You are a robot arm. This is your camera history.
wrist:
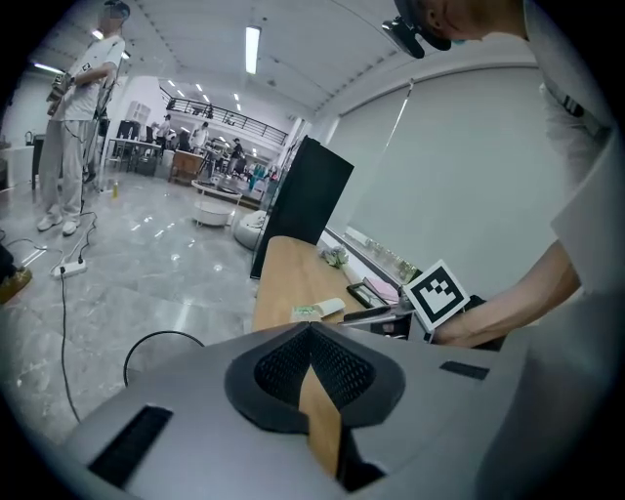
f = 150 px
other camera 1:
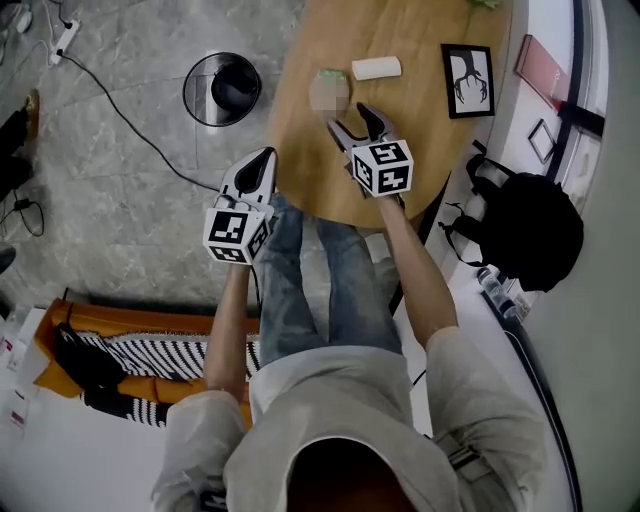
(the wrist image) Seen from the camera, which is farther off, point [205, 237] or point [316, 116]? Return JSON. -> {"estimate": "point [316, 116]"}
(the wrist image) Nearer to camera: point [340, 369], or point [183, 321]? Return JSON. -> {"estimate": "point [340, 369]"}
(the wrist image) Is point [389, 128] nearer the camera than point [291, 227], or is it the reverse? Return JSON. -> {"estimate": "point [291, 227]"}
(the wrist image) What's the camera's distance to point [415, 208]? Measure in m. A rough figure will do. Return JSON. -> {"estimate_m": 0.90}
